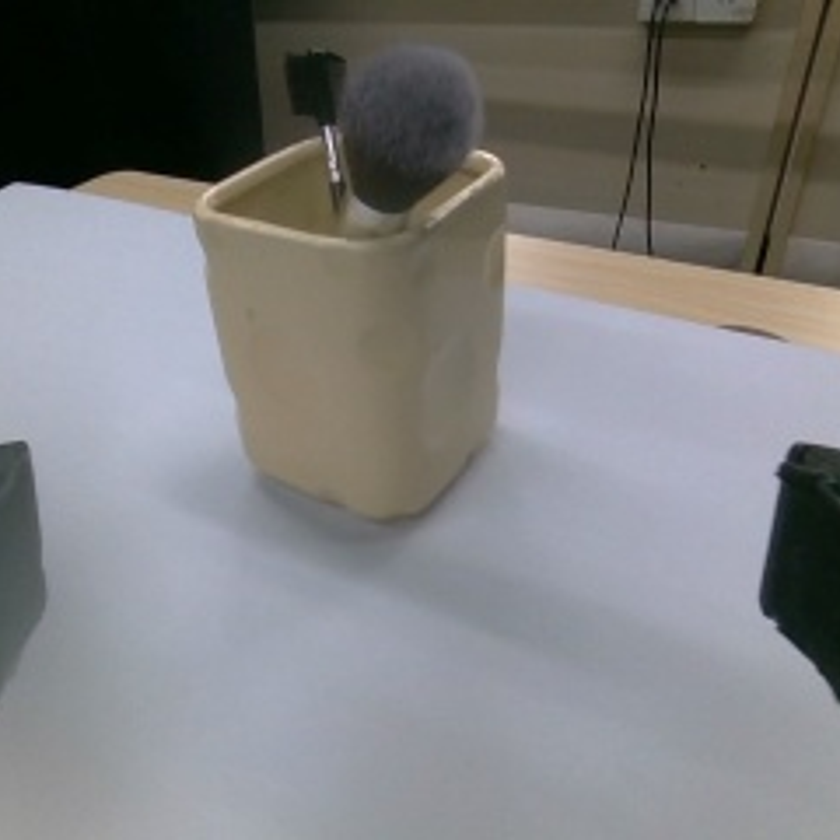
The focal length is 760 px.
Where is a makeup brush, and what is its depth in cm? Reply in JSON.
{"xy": [411, 96], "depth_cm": 16.9}
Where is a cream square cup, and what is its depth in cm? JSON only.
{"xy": [355, 320], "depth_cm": 21.2}
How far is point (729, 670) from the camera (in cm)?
20.9
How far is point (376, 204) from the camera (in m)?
0.195
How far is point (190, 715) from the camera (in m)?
0.216
